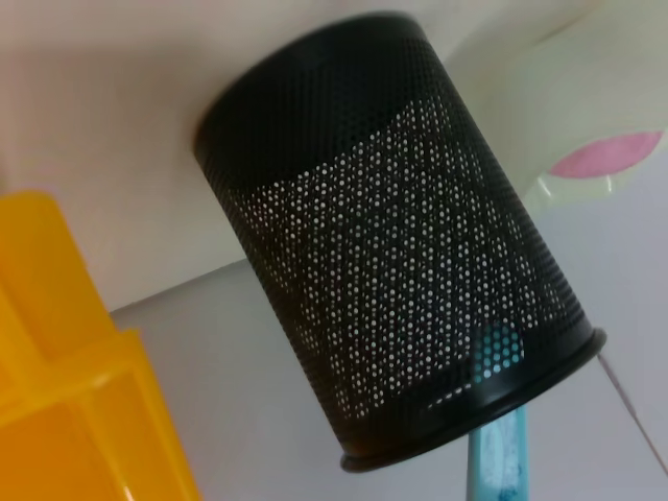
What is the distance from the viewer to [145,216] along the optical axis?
0.727 feet

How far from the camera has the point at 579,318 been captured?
0.17m

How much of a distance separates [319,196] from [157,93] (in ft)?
0.15

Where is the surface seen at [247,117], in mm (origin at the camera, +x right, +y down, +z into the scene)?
(-24, -35, 166)

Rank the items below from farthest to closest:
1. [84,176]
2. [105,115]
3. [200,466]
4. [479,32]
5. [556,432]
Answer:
[556,432] > [200,466] > [479,32] > [84,176] > [105,115]

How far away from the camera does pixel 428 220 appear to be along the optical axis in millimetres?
155

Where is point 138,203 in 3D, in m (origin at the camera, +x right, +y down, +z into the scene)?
(-0.066, -0.016, 0.207)

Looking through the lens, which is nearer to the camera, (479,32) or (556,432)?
(479,32)

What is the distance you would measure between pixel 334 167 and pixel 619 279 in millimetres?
382

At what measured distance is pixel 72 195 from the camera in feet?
0.59

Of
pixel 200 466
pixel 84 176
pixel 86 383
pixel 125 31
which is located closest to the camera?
pixel 86 383

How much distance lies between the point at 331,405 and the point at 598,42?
6.55 inches

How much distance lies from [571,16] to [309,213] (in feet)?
0.49

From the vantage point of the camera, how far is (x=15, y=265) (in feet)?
0.32

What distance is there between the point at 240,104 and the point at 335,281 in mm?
53

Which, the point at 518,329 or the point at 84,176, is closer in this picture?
the point at 518,329

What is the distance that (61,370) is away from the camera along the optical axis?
96 mm

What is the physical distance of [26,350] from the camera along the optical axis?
9.4 centimetres

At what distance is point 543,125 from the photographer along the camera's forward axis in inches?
8.53

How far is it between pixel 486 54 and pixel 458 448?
0.24m

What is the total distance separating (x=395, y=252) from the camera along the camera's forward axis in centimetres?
15.2

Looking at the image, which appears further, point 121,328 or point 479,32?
point 121,328

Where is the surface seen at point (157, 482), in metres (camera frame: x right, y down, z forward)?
(-0.031, 0.039, 0.108)
